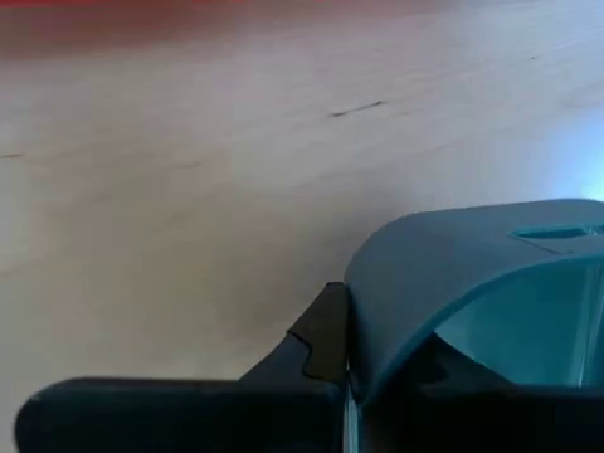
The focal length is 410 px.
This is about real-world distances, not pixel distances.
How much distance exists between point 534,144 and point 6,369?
0.659 feet

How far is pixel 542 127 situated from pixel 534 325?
0.311 ft

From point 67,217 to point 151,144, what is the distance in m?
0.027

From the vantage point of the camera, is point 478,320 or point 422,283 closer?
point 422,283

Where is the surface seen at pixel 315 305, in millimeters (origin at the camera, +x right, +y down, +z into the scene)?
(3, 17, 90)

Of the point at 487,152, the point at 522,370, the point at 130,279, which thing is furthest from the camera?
the point at 487,152

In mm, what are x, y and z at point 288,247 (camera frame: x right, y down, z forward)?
(-4, 7, 128)

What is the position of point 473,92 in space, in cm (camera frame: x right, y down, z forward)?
(6.5, -5.1, 15.5)

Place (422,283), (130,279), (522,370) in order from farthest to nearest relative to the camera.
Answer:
(522,370) > (130,279) > (422,283)

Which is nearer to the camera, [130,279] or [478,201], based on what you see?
[130,279]

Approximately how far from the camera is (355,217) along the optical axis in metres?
0.137

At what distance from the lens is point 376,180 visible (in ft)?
0.458

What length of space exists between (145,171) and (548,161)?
0.168m

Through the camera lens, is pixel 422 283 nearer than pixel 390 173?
Yes

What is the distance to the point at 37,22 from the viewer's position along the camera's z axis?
0.091 meters

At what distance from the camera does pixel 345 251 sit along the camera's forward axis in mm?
138

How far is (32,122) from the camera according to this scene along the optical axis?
0.305ft

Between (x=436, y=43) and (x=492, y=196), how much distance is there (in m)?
0.065

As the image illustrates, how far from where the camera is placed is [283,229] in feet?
0.414

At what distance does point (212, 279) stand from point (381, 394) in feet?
0.210

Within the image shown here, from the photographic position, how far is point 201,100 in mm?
110

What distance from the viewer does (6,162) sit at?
0.092 m

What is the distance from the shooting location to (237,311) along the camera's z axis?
122 mm
